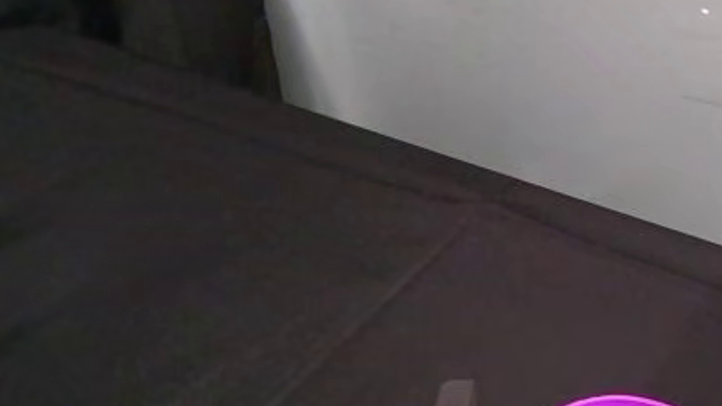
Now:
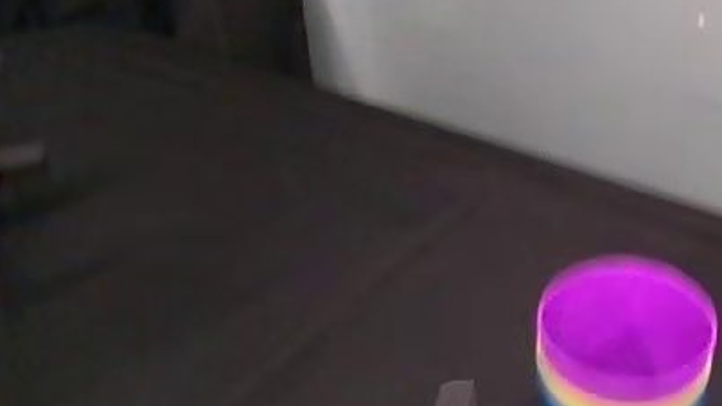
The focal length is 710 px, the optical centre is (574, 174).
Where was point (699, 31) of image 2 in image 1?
[702, 23]
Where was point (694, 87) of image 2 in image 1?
[697, 84]
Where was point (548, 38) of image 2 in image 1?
[535, 32]
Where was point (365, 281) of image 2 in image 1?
[317, 357]
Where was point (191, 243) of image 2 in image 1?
[112, 313]
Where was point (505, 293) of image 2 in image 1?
[484, 369]
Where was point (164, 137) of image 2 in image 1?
[93, 172]
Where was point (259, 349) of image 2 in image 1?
out of view
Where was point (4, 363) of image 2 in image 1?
out of view
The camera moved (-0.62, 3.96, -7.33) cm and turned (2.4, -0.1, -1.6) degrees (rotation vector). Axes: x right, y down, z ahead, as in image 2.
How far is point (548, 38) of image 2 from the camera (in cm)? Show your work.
Match in image 1: (535, 32)
Lens distortion: small
Corrected for the turn = (535, 32) rotated by (-2.4, 0.1, 1.6) degrees = (540, 62)
Shift in y = 62 - 38 = 24 px
Pixels from centre = 62 - 174 = -112 px
Depth = (focal length · move down - pixels from centre · move ahead) / shift = (710 · 3.96 - (-112) · (-7.33)) / 24 = (2811.6 - 820.96) / 24 = 1990.64 / 24 = 82.9 cm
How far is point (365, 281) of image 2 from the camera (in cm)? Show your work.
Match in image 1: (317, 357)
Lens distortion: small
Corrected for the turn = (317, 357) rotated by (-2.4, 0.1, 1.6) degrees = (310, 382)
Shift in y = 382 - 281 = 101 px
Pixels from centre = 382 - 174 = 208 px
Depth = (focal length · move down - pixels from centre · move ahead) / shift = (710 · 3.96 - 208 · (-7.33)) / 101 = (2811.6 - (-1524.64)) / 101 = 4336.24 / 101 = 42.9 cm
